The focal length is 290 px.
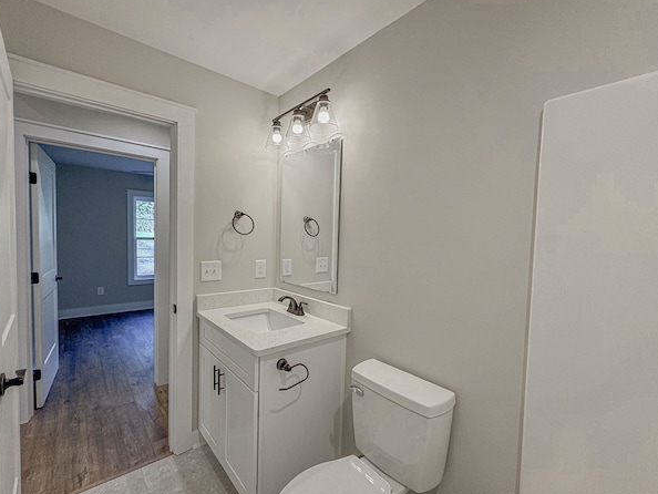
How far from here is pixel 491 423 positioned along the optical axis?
108 centimetres

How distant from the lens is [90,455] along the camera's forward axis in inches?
68.0

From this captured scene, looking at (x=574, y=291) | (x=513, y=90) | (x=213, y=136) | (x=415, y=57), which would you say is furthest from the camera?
(x=213, y=136)

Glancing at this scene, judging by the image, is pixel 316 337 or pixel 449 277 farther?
pixel 316 337

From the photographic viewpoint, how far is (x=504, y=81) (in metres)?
1.05

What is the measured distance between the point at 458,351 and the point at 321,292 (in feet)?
2.77

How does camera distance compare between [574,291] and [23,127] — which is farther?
[23,127]

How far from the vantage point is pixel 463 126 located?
1.16 meters

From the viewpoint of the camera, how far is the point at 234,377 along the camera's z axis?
144cm

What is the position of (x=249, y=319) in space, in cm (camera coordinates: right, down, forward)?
(-52, 48, 190)

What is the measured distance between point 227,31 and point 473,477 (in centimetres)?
229

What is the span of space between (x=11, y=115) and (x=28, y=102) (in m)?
0.97

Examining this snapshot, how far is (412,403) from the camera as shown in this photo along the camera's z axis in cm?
111

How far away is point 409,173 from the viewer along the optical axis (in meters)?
1.35

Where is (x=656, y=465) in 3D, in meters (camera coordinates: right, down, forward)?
(0.76, 0.51, 0.70)

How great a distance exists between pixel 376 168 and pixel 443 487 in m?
1.43

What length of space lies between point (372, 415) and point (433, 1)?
1751mm

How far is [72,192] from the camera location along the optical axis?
430cm

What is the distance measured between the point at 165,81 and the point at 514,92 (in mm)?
1768

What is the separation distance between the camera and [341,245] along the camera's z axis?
1678 millimetres

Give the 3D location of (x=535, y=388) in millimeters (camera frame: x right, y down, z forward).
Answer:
(631, 434, 914)

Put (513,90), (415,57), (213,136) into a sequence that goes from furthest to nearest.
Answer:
(213,136) > (415,57) > (513,90)

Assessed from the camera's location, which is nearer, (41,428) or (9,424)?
(9,424)
